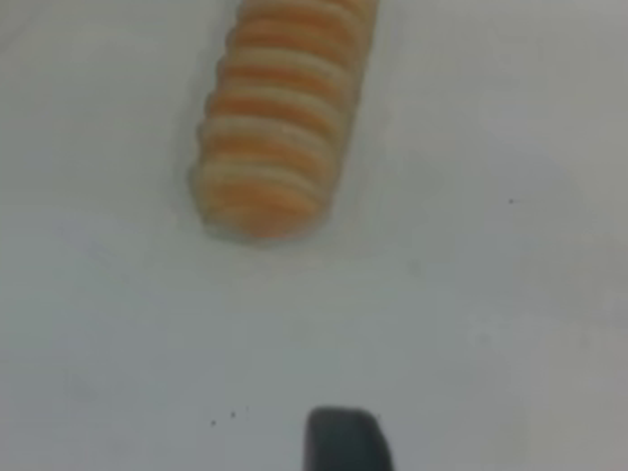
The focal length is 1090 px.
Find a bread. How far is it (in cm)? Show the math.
Location: (287, 90)
Edges: (215, 74), (357, 109)
Apparent size = sqrt((357 - 215)**2 + (109 - 74)**2) = 146 px
Actual size ~ 6.4 cm
Depth = focal length * actual size / apparent size = 1090 * 6.4 / 146 = 47.8 cm
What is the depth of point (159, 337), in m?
0.463
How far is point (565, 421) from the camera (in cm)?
44.2
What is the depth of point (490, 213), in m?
0.481
